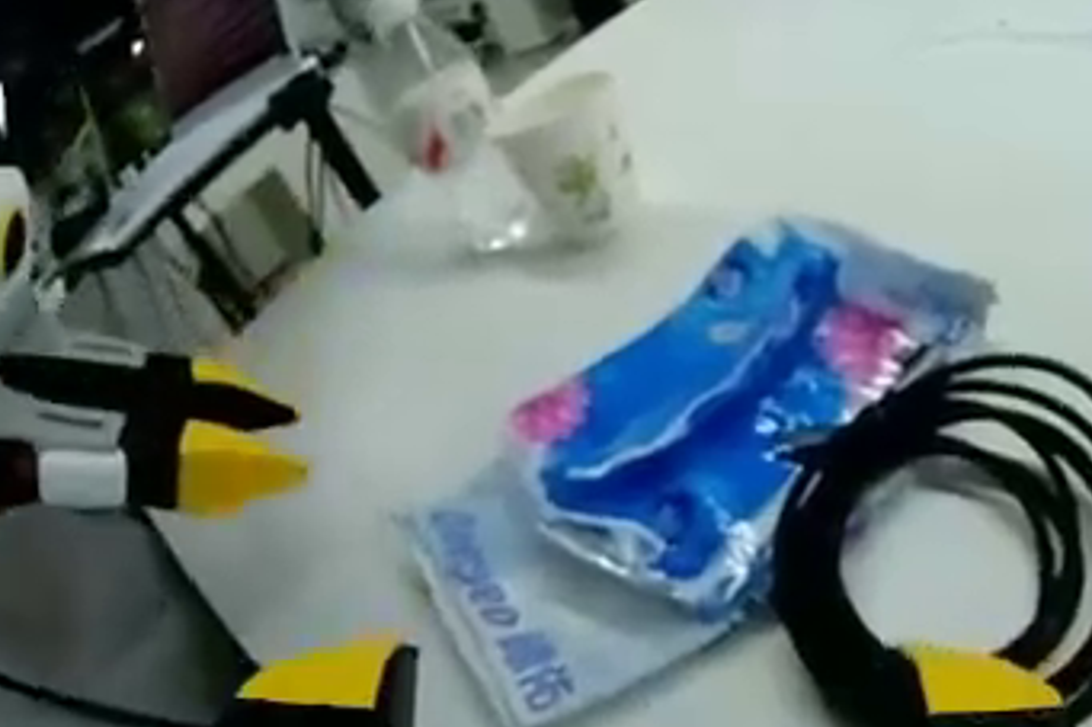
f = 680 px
Would an on-camera flash light the small blue packet at (654, 462) less strongly than the paper cup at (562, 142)?
A. yes B. no
B

Which wording, farther from or closer to, turns 'the small blue packet at (654, 462) is ___ the lens than the paper cup' into a correct statement?
A. farther from B. closer to
B

After a quarter turn clockwise of the image, which of the paper cup or the small blue packet at (654, 462) lies closer to the right edge?
A. the paper cup B. the small blue packet
A

